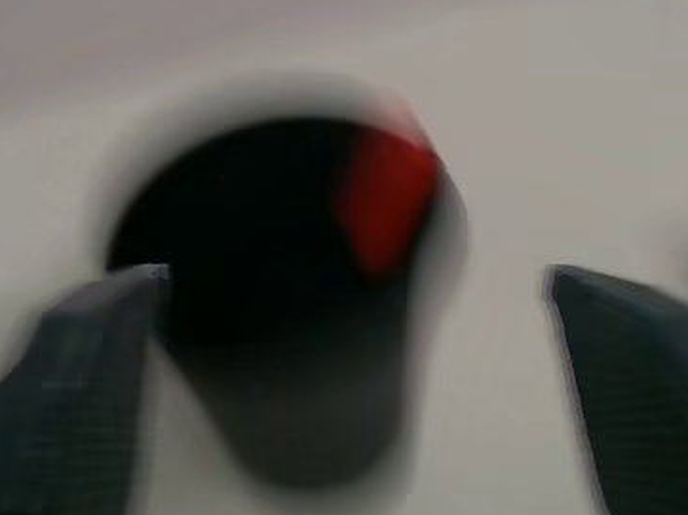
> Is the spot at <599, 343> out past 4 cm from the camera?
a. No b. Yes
b.
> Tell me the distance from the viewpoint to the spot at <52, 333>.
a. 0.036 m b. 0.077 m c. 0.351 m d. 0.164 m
b.
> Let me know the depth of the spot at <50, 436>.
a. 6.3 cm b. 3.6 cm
a.
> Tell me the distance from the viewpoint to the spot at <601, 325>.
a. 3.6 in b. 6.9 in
a.
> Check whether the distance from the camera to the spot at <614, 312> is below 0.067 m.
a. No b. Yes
a.
